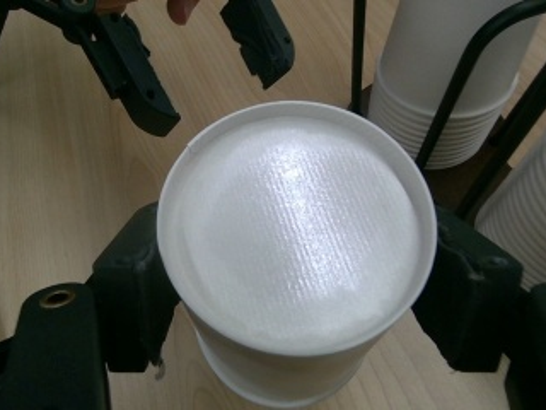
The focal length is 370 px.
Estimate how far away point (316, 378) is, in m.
0.077
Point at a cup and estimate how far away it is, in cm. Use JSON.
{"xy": [296, 222], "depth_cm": 7.7}
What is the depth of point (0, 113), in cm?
33.9
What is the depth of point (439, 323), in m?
0.081
